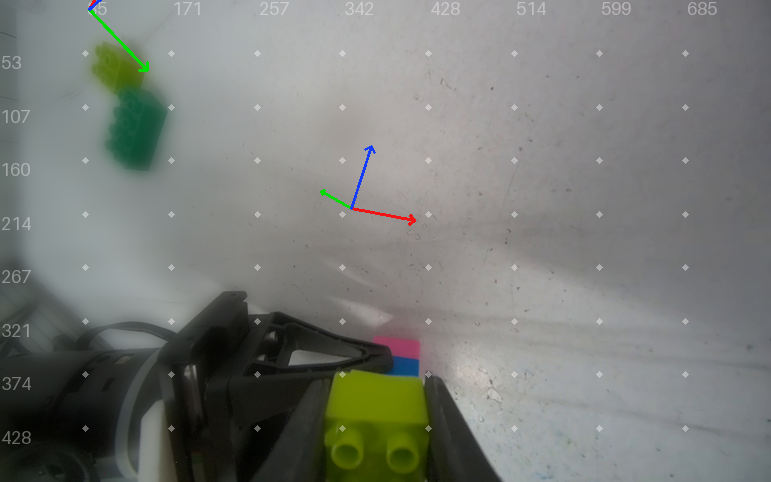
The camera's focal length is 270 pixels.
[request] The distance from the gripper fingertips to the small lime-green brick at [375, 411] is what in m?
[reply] Something like 0.022m.
